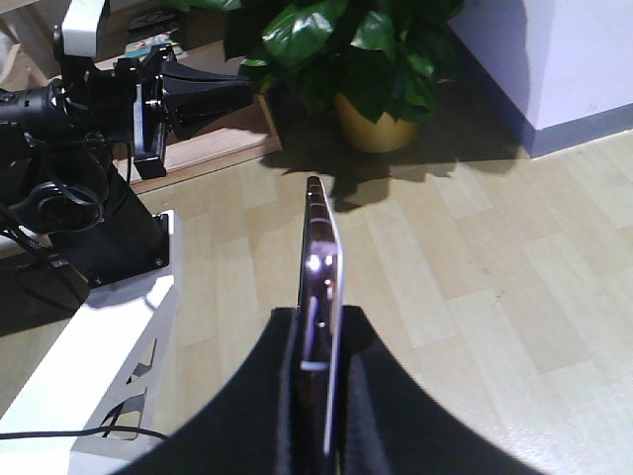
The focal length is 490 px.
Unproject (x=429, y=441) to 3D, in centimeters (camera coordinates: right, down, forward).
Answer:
(1.5, 2.9, 6.6)

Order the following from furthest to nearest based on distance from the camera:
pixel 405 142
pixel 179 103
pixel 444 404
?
pixel 405 142, pixel 444 404, pixel 179 103

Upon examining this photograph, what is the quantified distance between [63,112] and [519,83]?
4.499ft

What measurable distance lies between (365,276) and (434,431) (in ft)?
4.36

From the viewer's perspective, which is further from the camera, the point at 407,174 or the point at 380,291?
the point at 407,174

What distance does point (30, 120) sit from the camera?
386 mm

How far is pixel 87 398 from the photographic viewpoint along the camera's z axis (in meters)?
0.44

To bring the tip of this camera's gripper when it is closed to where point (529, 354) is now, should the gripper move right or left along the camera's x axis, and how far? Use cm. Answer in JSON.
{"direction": "right", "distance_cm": 49.4}

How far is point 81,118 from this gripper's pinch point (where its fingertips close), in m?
0.35

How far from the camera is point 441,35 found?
126.0 cm

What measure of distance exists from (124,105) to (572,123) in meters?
1.40

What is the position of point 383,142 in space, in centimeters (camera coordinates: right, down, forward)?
(22.2, -27.3, 163.6)

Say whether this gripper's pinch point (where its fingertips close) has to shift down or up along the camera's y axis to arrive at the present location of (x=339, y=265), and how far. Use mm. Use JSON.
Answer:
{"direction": "up", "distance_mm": 21}

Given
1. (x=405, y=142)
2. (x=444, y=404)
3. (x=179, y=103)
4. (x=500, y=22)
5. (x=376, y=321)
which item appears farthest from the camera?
(x=405, y=142)

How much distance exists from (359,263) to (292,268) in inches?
8.01

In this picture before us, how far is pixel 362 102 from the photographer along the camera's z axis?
1.34 meters

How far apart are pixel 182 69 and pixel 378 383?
0.38m

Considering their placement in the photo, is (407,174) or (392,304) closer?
(392,304)

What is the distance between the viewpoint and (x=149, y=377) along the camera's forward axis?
502 mm

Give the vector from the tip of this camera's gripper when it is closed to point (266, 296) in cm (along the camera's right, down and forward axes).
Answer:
(-14.6, 18.3, 130.1)

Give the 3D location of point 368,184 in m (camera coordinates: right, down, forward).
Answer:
(0.170, -0.128, 1.609)

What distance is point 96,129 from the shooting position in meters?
0.40

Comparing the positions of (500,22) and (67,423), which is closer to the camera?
(67,423)

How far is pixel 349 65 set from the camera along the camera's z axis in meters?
1.29

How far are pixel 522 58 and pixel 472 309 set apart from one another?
722 mm

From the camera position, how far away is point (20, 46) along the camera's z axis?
4.332ft

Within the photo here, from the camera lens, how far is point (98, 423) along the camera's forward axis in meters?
0.43
